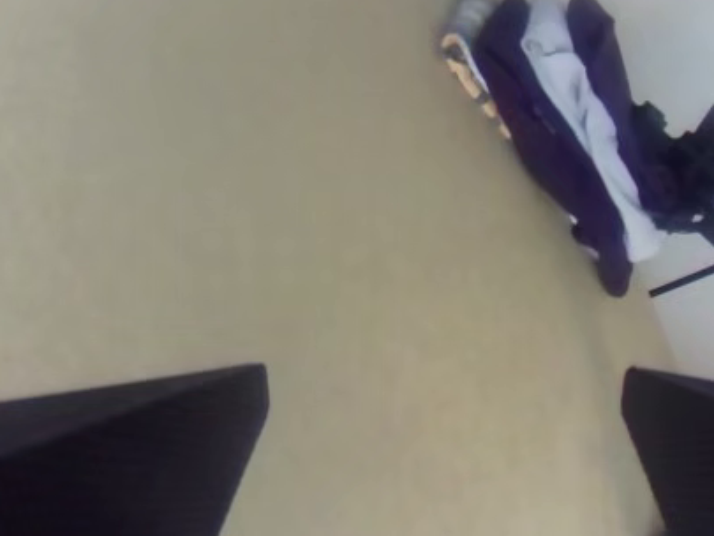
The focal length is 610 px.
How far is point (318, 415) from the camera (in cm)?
30.2
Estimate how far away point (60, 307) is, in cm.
21.9
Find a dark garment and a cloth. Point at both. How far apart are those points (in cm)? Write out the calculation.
Dark garment: at (547, 145), depth ≈ 57.8 cm
Cloth: at (547, 43), depth ≈ 54.0 cm
Difference in the image plane ≈ 9.2 cm
Depth difference = 57.8 − 54.0 = 3.8 cm
Total distance = √(difference in the image plane² + depth difference²) = √(9.2² + 3.8²) = 10.0 cm
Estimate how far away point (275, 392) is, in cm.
28.9
